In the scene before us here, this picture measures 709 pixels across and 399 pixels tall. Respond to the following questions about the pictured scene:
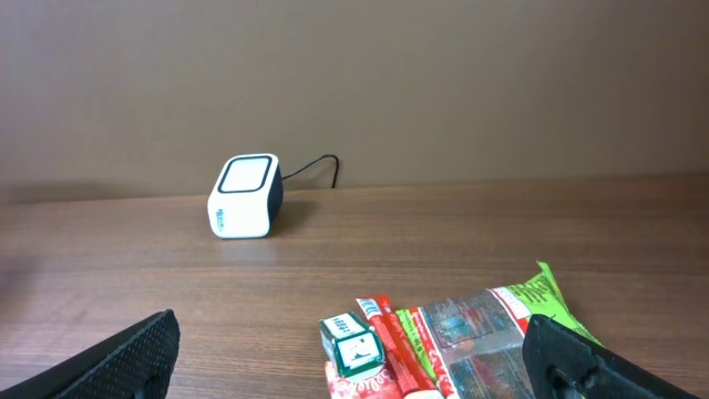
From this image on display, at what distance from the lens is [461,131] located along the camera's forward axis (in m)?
0.578

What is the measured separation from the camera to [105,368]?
0.068 metres

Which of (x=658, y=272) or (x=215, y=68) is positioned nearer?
(x=658, y=272)

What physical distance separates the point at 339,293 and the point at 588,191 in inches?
16.34

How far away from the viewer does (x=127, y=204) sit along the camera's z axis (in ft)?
2.253

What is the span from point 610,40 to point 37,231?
3.145 feet

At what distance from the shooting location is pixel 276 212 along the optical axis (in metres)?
0.544

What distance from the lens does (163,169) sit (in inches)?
26.87

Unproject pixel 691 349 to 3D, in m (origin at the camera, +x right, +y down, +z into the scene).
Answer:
(0.272, 0.121, 0.285)

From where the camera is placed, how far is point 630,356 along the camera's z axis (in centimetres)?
28.5

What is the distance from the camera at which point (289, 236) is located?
511mm

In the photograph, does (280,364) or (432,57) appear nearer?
(280,364)

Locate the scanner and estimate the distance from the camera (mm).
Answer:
[246, 198], 498 mm

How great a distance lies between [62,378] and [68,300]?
0.481 meters

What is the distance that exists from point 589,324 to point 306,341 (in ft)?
0.841

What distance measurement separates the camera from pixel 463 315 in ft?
0.993

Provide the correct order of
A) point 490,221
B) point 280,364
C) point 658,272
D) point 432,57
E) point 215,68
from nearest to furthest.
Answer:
1. point 280,364
2. point 658,272
3. point 490,221
4. point 432,57
5. point 215,68

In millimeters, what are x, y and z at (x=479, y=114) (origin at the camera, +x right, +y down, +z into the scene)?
(201, -131, 562)

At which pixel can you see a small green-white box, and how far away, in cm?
[355,344], 27.2 cm
